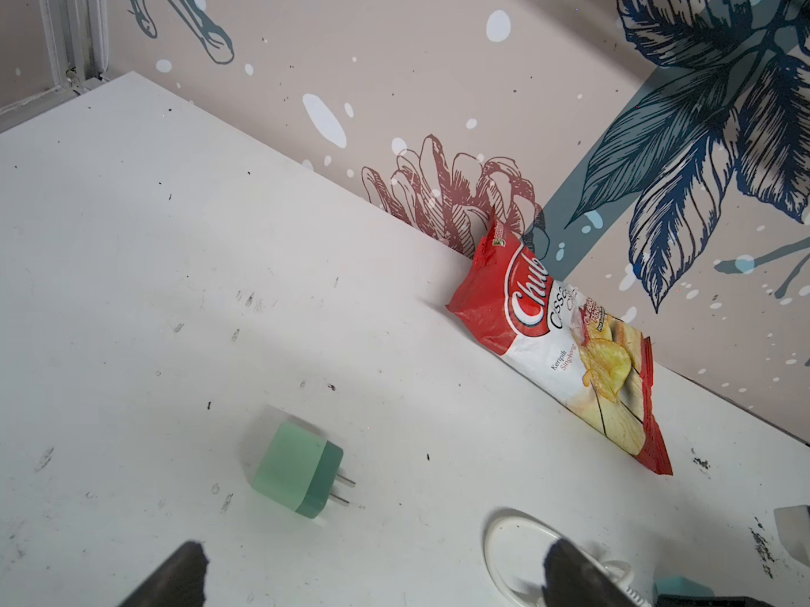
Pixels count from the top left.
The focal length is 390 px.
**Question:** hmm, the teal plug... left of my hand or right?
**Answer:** left

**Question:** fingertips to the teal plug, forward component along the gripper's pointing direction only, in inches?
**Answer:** 4.5

